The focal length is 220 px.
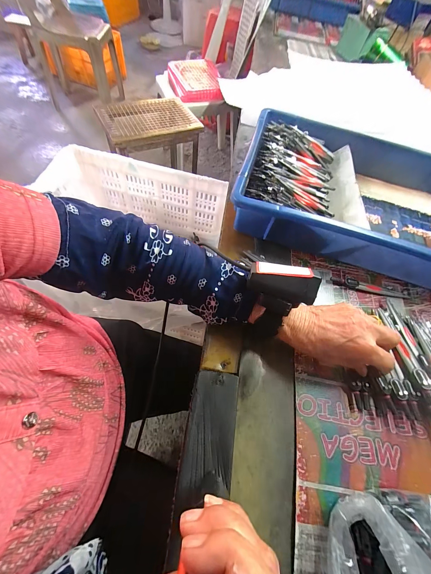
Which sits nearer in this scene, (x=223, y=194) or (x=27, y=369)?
(x=27, y=369)

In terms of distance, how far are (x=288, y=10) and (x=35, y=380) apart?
1600mm

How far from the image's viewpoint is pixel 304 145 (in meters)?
0.40

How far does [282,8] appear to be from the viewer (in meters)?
0.99

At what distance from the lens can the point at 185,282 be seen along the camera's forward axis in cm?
25.7

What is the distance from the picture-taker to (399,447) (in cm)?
25.7

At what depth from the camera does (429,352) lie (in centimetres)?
28.6

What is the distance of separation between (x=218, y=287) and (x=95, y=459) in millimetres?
260

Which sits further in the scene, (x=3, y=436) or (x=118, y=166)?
(x=118, y=166)

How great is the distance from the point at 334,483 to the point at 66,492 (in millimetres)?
267

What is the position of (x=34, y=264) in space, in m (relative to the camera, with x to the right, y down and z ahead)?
(-0.152, -0.019, 0.188)

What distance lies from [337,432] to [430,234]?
41.8 cm

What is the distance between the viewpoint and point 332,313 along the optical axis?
25.5 centimetres

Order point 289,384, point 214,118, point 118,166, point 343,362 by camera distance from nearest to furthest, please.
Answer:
point 343,362, point 289,384, point 118,166, point 214,118

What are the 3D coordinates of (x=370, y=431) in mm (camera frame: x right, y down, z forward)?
(181, 168, 262)

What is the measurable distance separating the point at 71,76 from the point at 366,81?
2030mm

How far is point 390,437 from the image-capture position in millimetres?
261

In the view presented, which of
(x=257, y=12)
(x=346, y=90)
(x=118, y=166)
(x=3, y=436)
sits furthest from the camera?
(x=257, y=12)

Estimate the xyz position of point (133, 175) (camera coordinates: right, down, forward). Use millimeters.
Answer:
(-234, -320, 643)

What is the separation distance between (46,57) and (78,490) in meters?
2.54

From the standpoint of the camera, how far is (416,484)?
0.24m

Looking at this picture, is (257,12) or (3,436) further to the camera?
(257,12)

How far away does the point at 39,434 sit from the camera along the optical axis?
0.20 meters
